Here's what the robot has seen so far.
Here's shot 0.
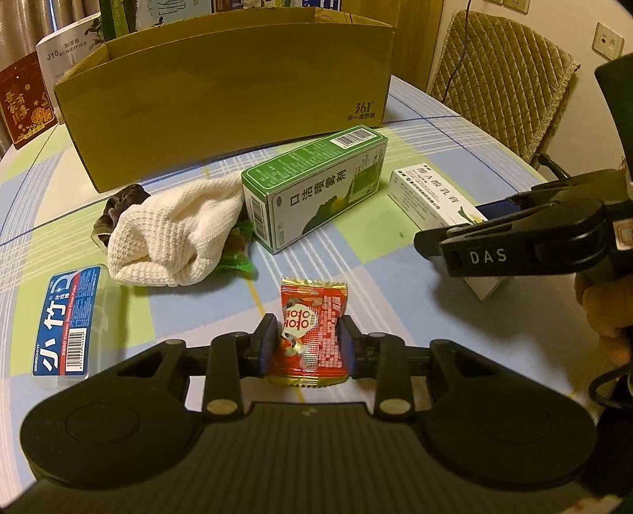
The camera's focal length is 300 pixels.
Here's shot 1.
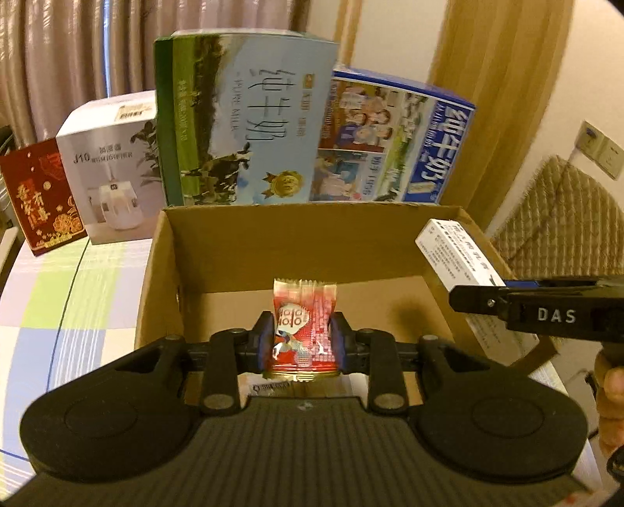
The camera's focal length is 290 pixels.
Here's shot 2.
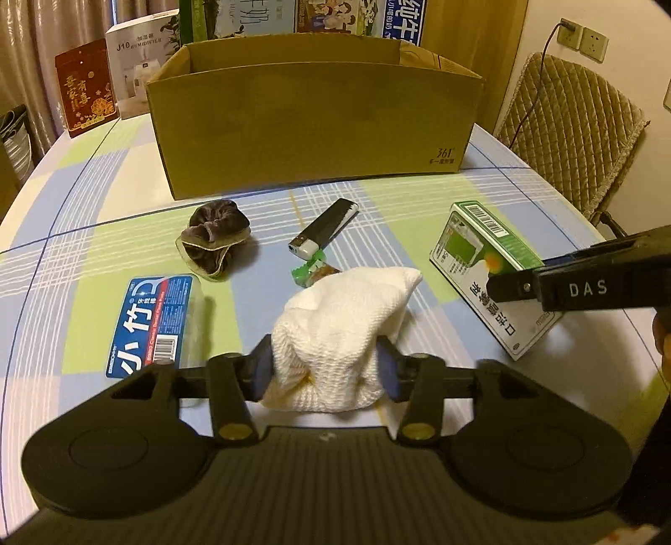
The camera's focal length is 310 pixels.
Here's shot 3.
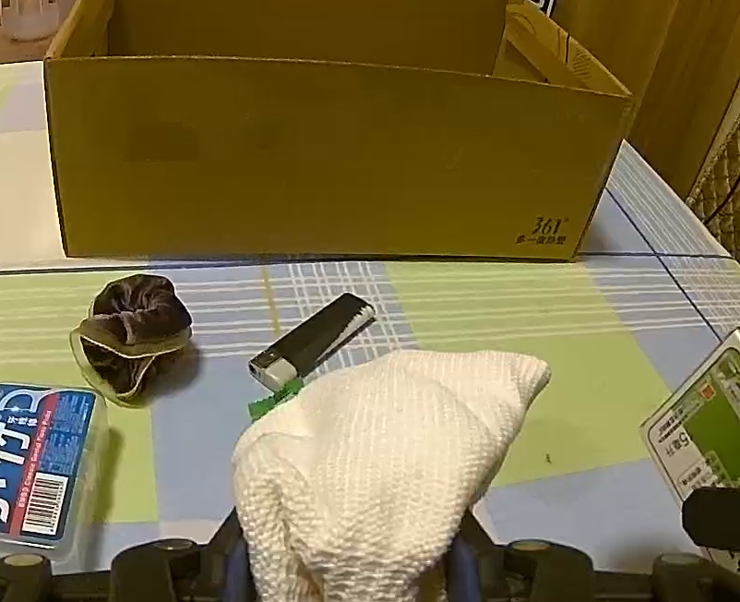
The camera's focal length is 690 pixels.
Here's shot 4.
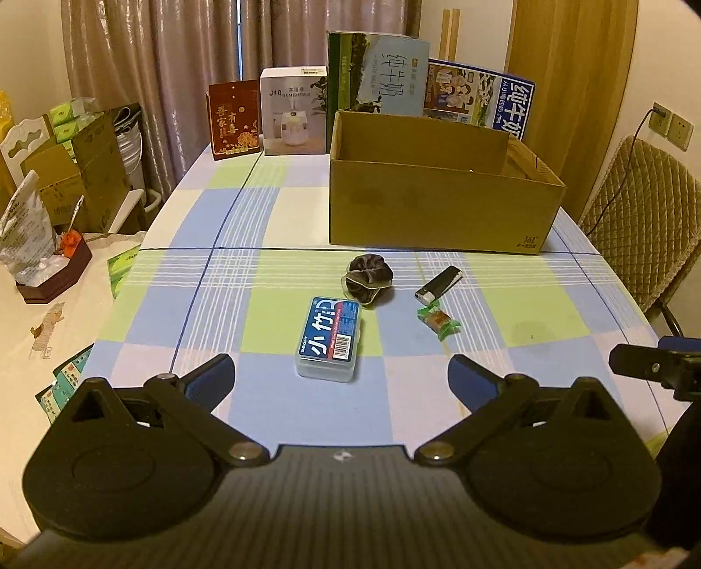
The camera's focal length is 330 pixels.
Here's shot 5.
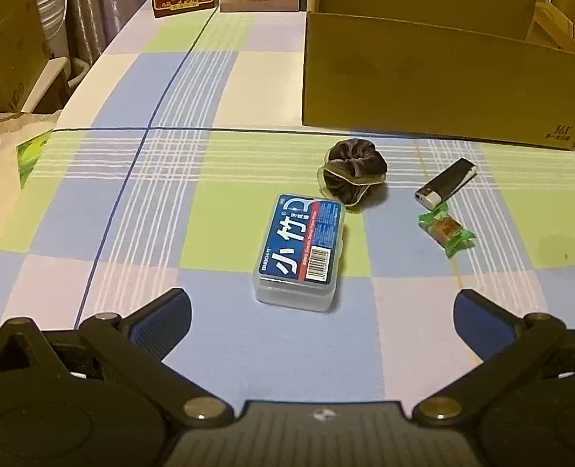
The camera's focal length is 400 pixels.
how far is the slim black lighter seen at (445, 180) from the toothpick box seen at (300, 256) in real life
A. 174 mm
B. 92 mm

A

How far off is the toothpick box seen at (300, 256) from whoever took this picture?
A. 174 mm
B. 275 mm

B

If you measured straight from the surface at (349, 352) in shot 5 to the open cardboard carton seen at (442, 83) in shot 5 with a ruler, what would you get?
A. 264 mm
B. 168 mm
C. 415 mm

A

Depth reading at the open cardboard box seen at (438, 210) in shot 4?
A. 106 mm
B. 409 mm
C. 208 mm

B

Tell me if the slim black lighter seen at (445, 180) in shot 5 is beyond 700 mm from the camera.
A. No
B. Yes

A

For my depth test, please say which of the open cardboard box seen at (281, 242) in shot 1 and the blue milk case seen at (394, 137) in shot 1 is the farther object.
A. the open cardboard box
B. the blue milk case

B

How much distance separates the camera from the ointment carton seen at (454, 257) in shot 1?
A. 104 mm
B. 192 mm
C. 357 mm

B

